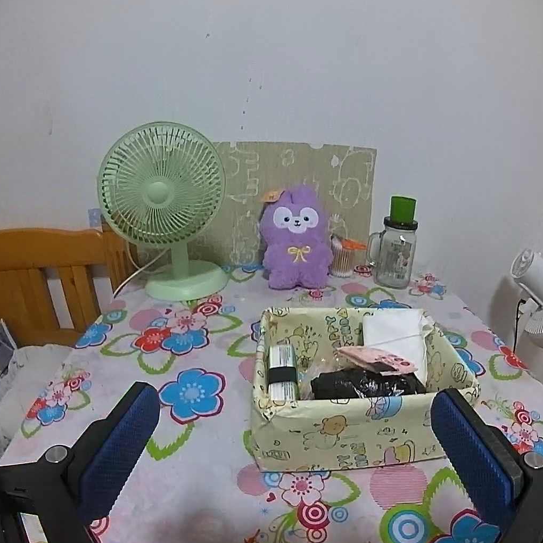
The yellow cartoon-print fabric basket located at (359,432) is the target; the vertical direction the green lid needs to travel in the image is down.
direction to move the wooden headboard located at (10,278) to reach the purple plush, left or right: right
The side of the image the green lid must move toward to reach the wooden headboard located at (10,278) is the left.
Since the yellow cartoon-print fabric basket located at (359,432) won't move, the wooden headboard located at (10,278) must go to the right in the image to meet it.
The answer for where the purple plush is vertically in the image relative to the yellow cartoon-print fabric basket located at (359,432) is up.
the depth move for the yellow cartoon-print fabric basket located at (359,432) to reach the purple plush, relative to the camera, is farther
Vertical direction of the wooden headboard located at (10,278) from the yellow cartoon-print fabric basket located at (359,432) in the frame: up
